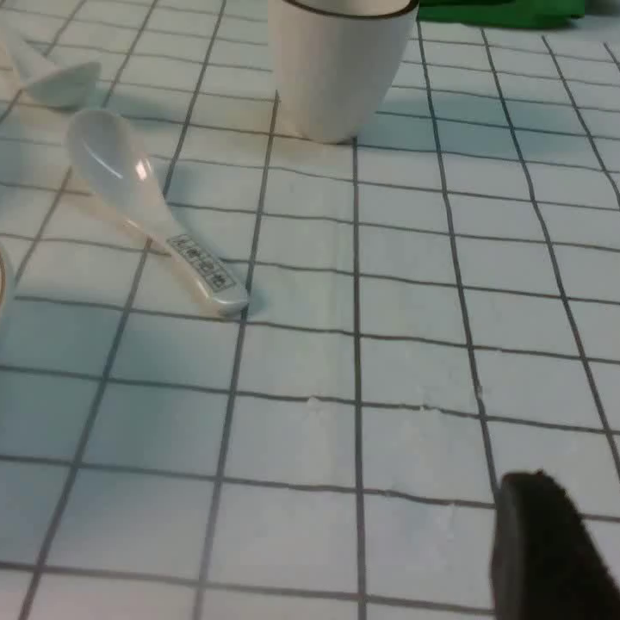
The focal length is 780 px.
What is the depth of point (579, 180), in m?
0.454
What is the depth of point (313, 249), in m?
0.375
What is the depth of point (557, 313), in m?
0.360
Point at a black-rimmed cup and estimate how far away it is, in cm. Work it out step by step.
Position in the image: (337, 37)
Opposite edges: (274, 71), (396, 71)
Span in pixels = 396 - 274 = 122 px
True span ~ 6.6 cm
Distance from the camera = focal length * true span / span in pixels = 780 * 6.6 / 122 = 42.2 cm
